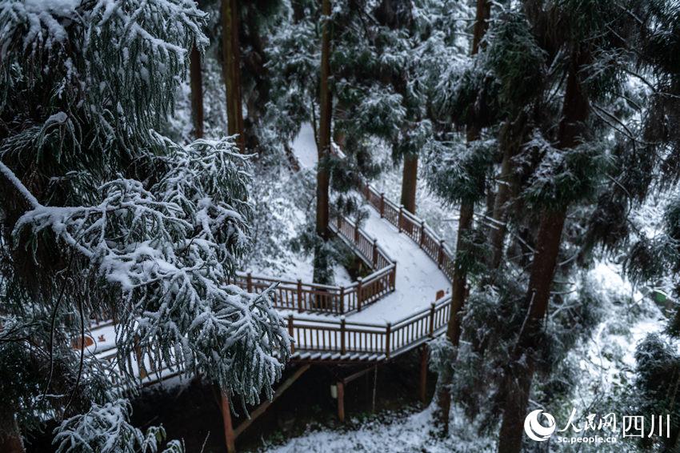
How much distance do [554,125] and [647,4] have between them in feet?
5.50

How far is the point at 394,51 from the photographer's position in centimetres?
957

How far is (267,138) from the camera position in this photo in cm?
1350

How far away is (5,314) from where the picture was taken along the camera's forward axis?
4.02 meters

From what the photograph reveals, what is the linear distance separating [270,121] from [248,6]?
3085mm

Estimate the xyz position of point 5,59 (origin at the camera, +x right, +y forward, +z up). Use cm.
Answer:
(-168, 212, 84)

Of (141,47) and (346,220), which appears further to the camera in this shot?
(346,220)

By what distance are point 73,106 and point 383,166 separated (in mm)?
9112

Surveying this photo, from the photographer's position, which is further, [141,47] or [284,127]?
[284,127]

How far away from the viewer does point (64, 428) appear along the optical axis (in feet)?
11.4

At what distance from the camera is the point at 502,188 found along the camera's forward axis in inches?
324

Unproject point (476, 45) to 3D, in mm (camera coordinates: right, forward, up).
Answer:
(2311, 7152, 3070)

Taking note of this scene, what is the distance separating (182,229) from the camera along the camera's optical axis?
2.96 m

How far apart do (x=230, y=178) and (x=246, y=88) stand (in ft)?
32.4

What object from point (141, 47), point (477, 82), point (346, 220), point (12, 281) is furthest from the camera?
point (346, 220)

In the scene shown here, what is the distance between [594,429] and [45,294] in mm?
8764

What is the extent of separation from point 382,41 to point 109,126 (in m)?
8.03

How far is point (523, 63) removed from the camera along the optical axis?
200 inches

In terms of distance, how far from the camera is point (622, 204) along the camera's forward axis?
20.2ft

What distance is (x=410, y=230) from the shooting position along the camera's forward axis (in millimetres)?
14562

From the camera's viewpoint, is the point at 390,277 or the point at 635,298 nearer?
the point at 390,277

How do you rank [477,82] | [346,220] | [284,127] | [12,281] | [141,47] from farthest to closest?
[346,220]
[284,127]
[477,82]
[12,281]
[141,47]

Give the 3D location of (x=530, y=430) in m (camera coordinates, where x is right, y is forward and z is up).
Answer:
(3.49, 7.72, -3.72)
